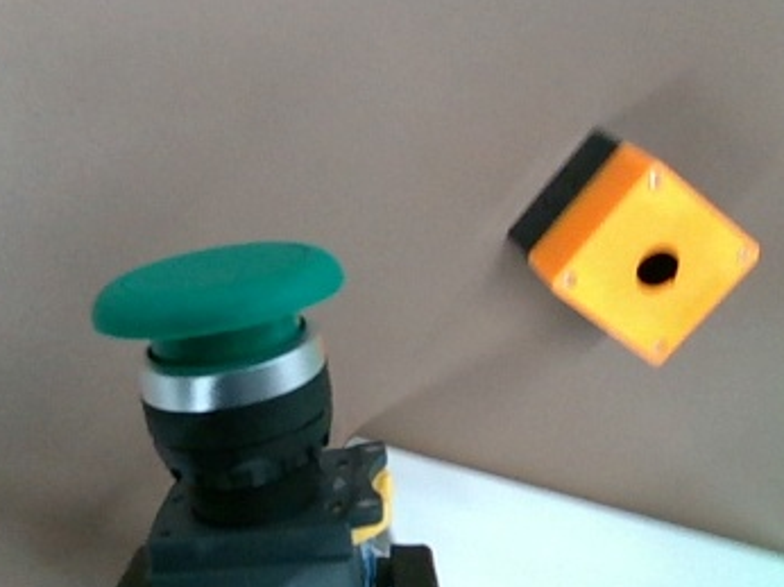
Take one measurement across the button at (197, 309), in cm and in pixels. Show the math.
True size: about 3.4 cm
Edges: (93, 317), (321, 300)
Size in pixels = sqrt((321 - 93)^2 + (317 - 300)^2) = 229 px
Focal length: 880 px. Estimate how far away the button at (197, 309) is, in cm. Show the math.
Depth = focal length * true size / size in pixels = 880 * 3.4 / 229 = 13.1 cm
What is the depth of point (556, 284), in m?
0.40
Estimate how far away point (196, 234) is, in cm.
42.6
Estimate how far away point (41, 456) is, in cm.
46.1
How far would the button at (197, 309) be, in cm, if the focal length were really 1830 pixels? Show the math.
Depth = focal length * true size / size in pixels = 1830 * 3.4 / 229 = 27.2 cm
